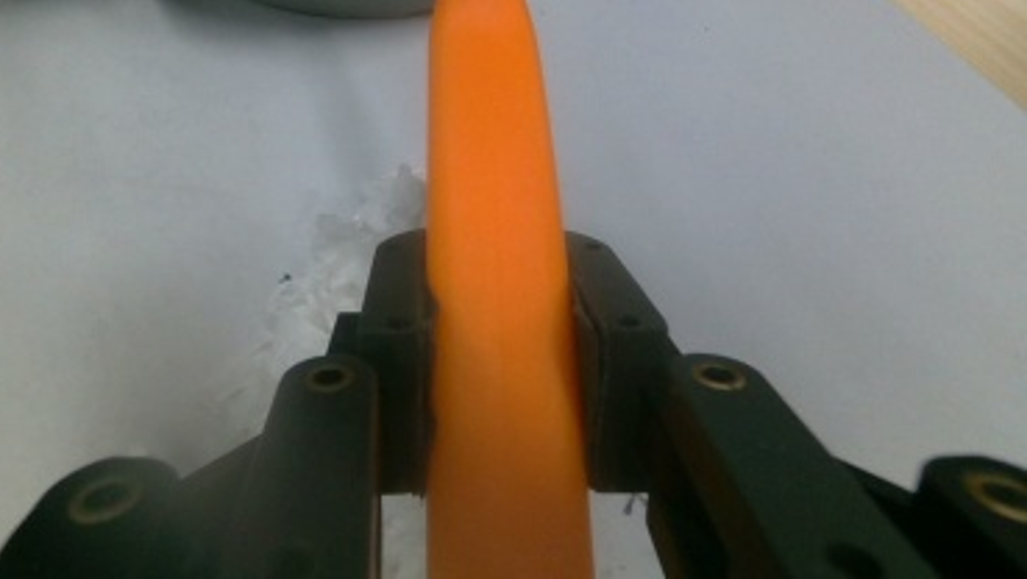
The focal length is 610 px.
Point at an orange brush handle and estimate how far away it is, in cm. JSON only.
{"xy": [507, 488], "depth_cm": 7.4}
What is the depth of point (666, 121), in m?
0.251
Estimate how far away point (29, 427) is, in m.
0.190
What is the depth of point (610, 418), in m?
0.076
